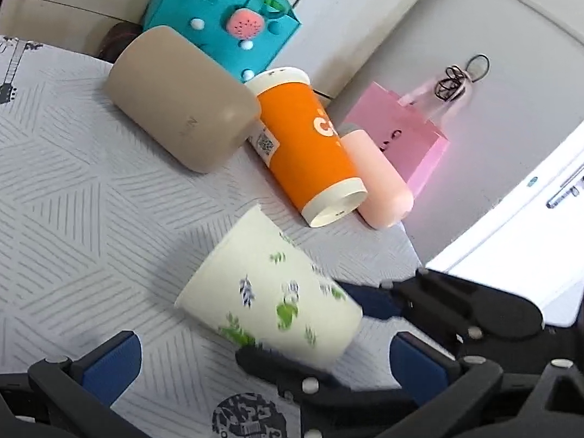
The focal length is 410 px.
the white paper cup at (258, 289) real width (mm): 54
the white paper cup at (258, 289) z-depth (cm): 18.4
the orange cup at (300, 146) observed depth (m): 0.325
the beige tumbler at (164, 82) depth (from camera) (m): 0.254
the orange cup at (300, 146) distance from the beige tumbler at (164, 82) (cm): 12.4
